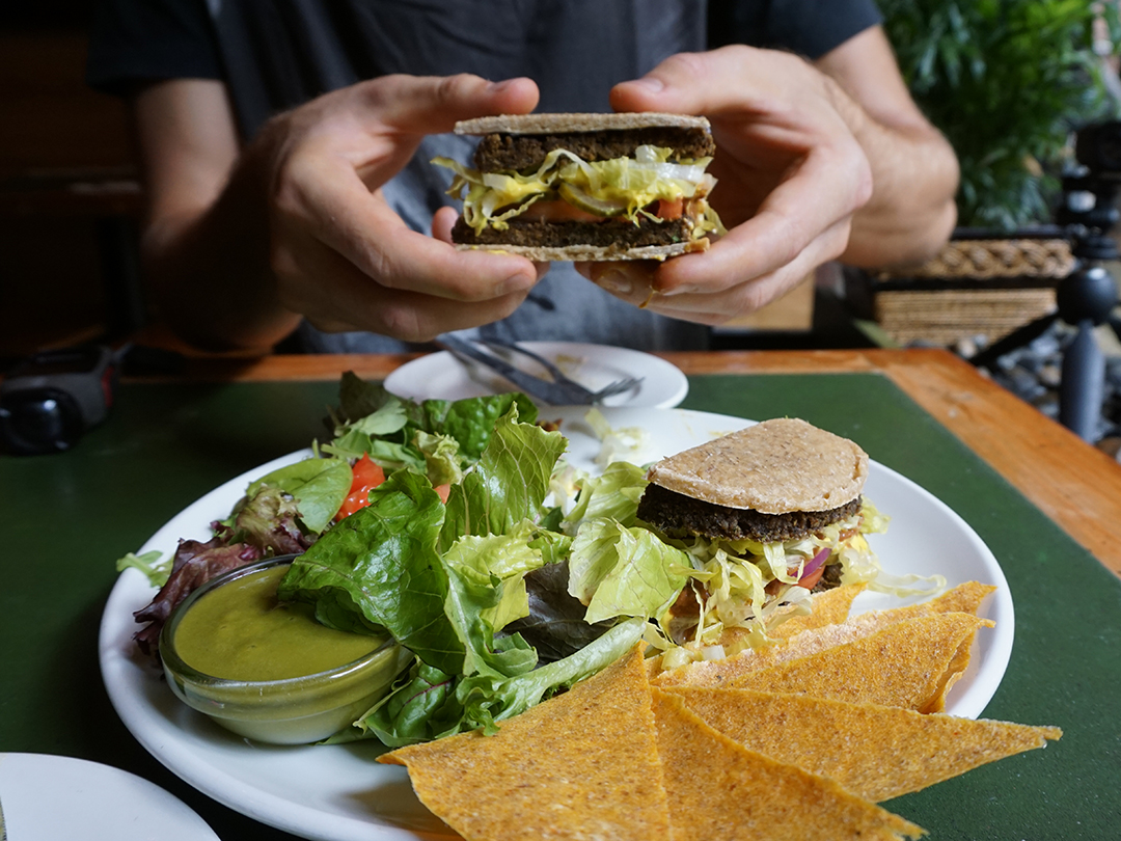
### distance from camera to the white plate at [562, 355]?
The white plate at [562, 355] has a depth from the camera of 58.1 cm.

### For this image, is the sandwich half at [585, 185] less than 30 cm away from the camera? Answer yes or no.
No.

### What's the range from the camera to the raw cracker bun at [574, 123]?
Looking through the camera, the raw cracker bun at [574, 123] is about 42.7 cm away.

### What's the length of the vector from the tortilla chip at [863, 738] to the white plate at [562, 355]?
A straight line from the tortilla chip at [863, 738] to the white plate at [562, 355] would be 32.6 cm long.

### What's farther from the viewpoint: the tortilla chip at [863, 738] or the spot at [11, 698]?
Between the tortilla chip at [863, 738] and the spot at [11, 698], the greater distance from the camera belongs to the spot at [11, 698].

